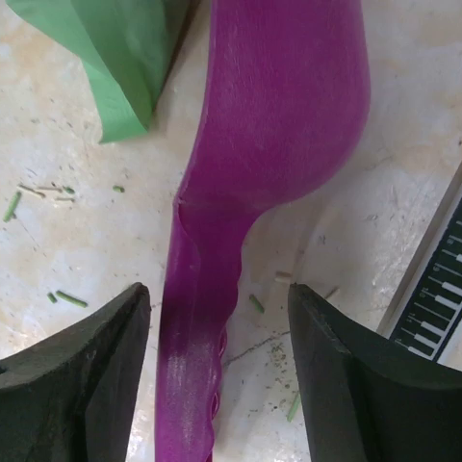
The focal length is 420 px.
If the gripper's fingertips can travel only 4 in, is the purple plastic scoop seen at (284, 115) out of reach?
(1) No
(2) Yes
1
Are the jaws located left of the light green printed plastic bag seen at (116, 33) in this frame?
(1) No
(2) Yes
1
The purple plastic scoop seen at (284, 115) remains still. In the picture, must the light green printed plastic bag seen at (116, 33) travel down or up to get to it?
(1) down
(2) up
1
